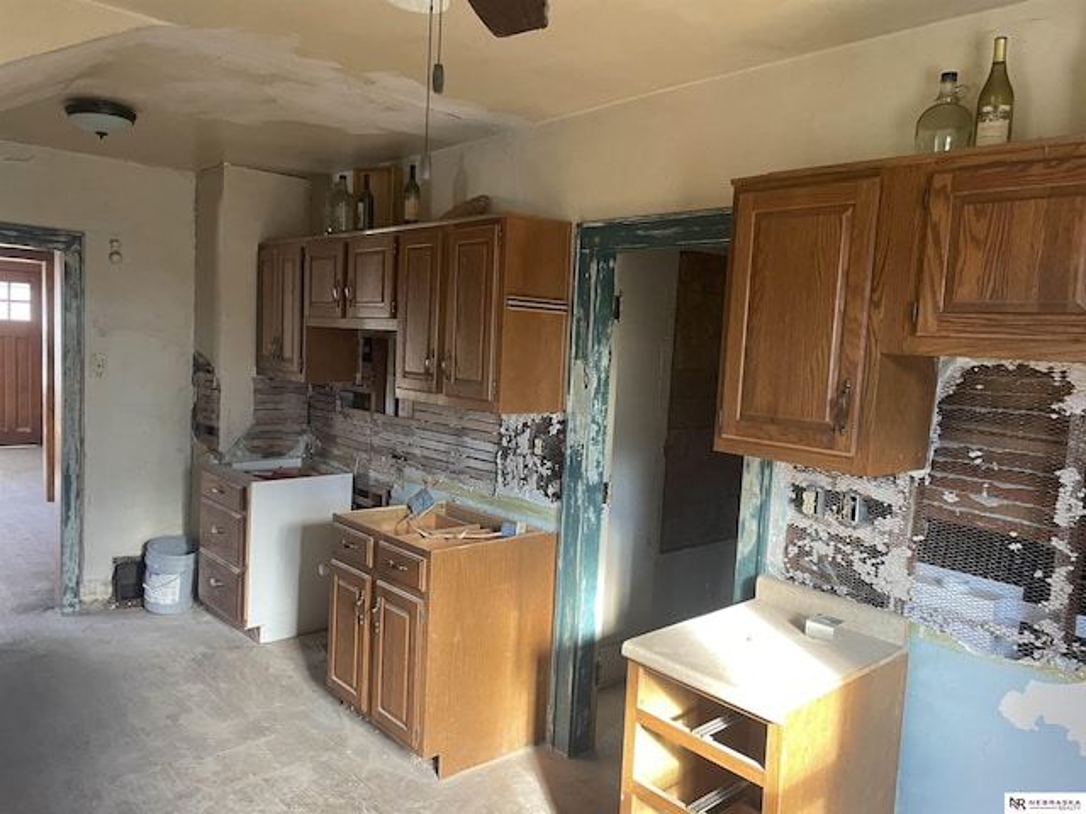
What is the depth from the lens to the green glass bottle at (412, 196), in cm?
346.9
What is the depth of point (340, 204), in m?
3.830
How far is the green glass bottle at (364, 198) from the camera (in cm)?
371.3
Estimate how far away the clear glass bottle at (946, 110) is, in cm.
187.6
